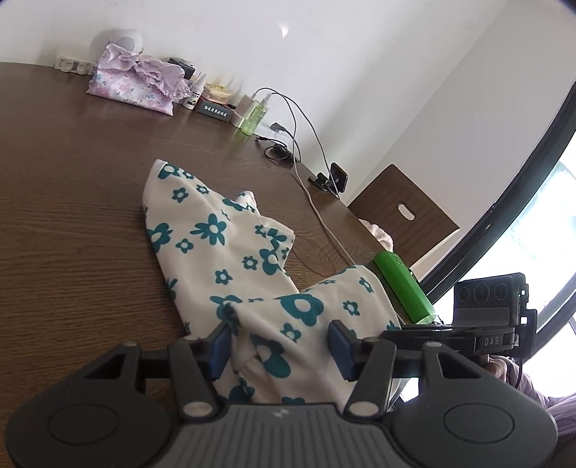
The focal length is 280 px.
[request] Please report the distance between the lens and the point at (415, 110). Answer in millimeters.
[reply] 1258 mm
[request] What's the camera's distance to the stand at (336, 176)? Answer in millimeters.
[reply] 742 mm
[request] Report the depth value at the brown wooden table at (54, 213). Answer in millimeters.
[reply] 169 mm
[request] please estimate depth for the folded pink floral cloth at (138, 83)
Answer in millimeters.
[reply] 421 mm
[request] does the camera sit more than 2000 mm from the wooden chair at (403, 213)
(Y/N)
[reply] N
